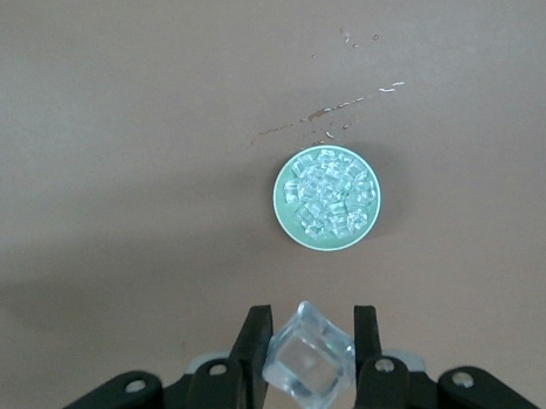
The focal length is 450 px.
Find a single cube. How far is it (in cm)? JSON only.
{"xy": [306, 372], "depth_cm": 14.7}
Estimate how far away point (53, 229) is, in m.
0.628
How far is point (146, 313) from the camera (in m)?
0.642
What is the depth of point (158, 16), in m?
0.587
